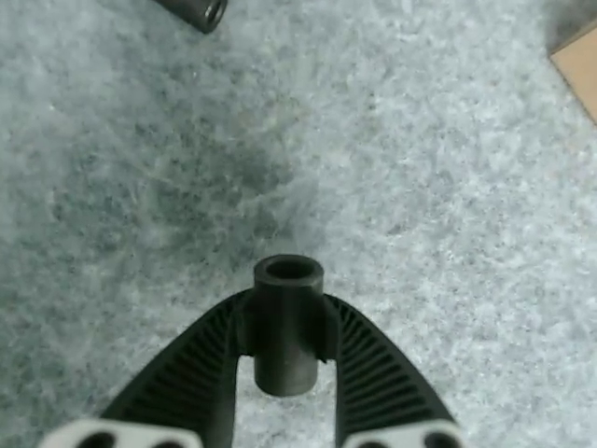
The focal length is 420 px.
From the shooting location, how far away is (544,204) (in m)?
0.189

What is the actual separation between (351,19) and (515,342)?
0.498 ft

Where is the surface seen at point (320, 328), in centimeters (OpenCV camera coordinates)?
(0.3, 2.8, 11.2)

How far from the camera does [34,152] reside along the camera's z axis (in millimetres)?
142

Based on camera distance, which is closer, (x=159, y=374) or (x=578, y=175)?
(x=159, y=374)

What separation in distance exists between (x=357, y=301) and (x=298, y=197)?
0.152 feet

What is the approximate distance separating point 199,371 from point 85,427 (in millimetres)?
25

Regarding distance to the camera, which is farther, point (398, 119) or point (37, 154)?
point (398, 119)

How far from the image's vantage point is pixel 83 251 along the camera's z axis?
142 millimetres

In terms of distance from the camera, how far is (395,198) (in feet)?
0.562

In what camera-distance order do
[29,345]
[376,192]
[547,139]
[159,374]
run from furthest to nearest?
[547,139]
[376,192]
[29,345]
[159,374]

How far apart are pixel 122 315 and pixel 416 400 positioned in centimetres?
10.2

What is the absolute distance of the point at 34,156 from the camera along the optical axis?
14.2 cm

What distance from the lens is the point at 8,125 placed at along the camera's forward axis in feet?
0.464

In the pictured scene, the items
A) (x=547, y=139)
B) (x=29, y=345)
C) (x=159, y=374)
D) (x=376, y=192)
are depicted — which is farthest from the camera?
(x=547, y=139)

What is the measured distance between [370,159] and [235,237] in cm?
6.3

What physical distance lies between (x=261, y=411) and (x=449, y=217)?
4.17 inches

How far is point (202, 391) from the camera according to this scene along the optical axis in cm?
8.5

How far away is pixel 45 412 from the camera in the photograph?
13.3 cm

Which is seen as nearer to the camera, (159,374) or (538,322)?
(159,374)

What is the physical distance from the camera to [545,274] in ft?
0.607

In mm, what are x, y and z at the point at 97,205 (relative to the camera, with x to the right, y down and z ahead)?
(-72, -6, 145)

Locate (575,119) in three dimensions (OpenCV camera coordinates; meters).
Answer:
(0.126, -0.050, 0.200)
